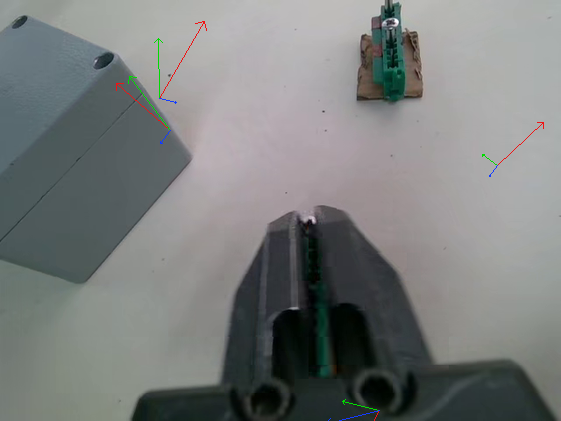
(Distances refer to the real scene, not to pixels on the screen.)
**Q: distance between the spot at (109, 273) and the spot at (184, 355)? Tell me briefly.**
About 1.7 inches.

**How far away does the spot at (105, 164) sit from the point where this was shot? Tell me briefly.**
4.6 inches.

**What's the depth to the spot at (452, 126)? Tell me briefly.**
Close to 5.2 inches.

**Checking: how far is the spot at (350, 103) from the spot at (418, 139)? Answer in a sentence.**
I get 1.3 inches.

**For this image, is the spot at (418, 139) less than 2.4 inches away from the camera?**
no

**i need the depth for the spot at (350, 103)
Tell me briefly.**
Estimated at 5.7 inches.

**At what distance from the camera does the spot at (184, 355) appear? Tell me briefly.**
Roughly 4.2 inches.

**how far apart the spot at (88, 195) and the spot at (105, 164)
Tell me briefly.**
About 0.5 inches.

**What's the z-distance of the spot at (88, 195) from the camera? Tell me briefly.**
Around 4.6 inches.

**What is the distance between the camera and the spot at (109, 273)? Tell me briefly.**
Maybe 4.9 inches.

